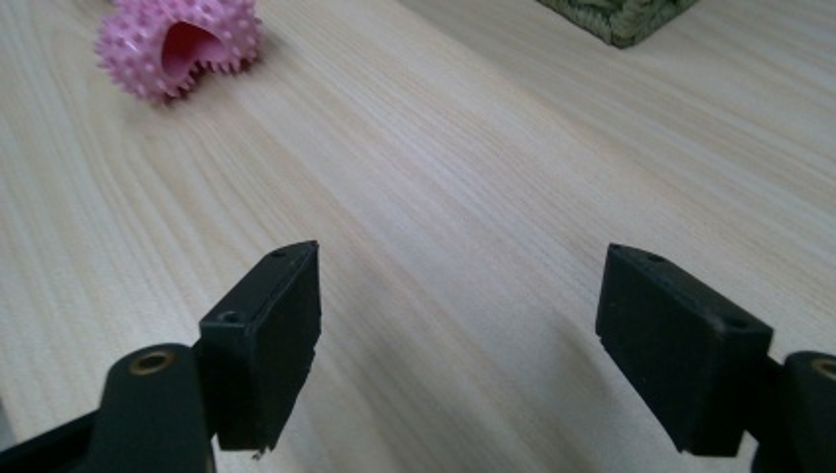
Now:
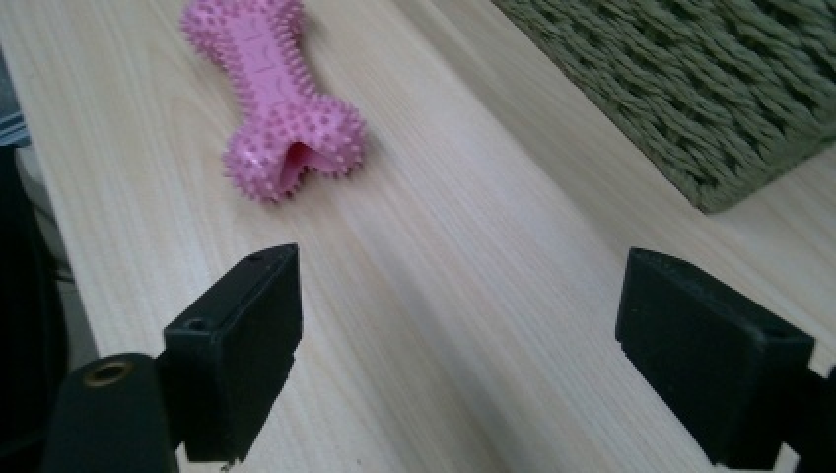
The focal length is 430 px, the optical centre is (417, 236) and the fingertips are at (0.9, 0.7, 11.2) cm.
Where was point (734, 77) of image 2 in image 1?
out of view
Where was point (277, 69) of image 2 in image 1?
out of view
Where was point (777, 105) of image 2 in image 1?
out of view
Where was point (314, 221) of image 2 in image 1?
[214, 117]
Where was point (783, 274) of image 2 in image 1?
[708, 88]
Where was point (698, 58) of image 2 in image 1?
out of view
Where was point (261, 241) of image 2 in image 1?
[154, 144]
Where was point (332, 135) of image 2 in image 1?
[213, 6]
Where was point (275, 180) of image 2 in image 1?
[155, 61]
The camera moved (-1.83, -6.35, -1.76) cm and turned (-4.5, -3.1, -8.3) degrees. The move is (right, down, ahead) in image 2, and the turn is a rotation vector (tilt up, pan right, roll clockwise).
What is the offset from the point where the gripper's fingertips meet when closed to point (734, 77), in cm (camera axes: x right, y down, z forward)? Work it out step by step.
Match in image 1: out of view, so can't triangulate
Depth by eye ~ 13.5 cm
Right of the camera = (x - centre x) * depth / focal length = (734 - 417) * 13.5 / 430 = 10.0 cm
Down from the camera = (y - centre y) * depth / focal length = (77 - 236) * 13.5 / 430 = -5.0 cm
From the fingertips = (right, down, depth) - fingertips = (10.0, -5.0, 13.5) - (0.9, 0.7, 11.2) = (9.1, -5.7, 2.3) cm
Would closing now pinch that exact spot? no
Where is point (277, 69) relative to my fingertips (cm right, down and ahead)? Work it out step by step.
Match in image 1: out of view, so can't triangulate
Depth by eye ~ 18.0 cm
Right of the camera = (x - centre x) * depth / focal length = (277 - 417) * 18.0 / 430 = -5.9 cm
Down from the camera = (y - centre y) * depth / focal length = (69 - 236) * 18.0 / 430 = -7.0 cm
From the fingertips = (right, down, depth) - fingertips = (-5.9, -7.0, 18.0) - (0.9, 0.7, 11.2) = (-6.8, -7.7, 6.8) cm
Would closing now pinch that exact spot? no
